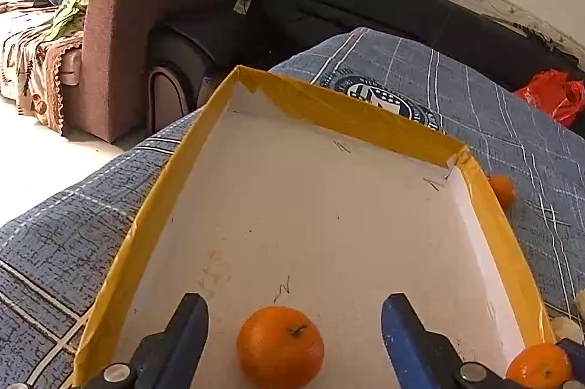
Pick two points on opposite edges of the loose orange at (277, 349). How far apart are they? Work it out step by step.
Real size ≈ 3.7 cm
Opposite edges: (235, 349), (324, 349)
Size in the image = 324 − 235 = 89 px
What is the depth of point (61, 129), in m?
1.339
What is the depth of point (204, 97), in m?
1.251
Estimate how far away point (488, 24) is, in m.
1.320
